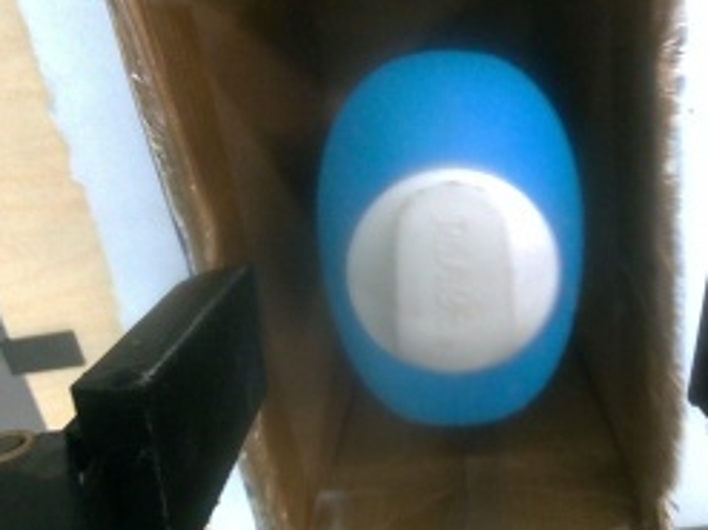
Q: What's the distance from my viewpoint to the box at pixel x=626, y=227? Use cm.
A: 13.2 cm.
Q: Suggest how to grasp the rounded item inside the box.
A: Grip it gently by its sides.
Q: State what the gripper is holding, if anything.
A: It isn't holding anything.
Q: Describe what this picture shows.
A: A blue oval container with a round white cap sits inside an open brown cardboard box, with black gripper parts at the edges of the view.
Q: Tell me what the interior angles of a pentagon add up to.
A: The interior angles of a pentagon add up to 540 degrees.
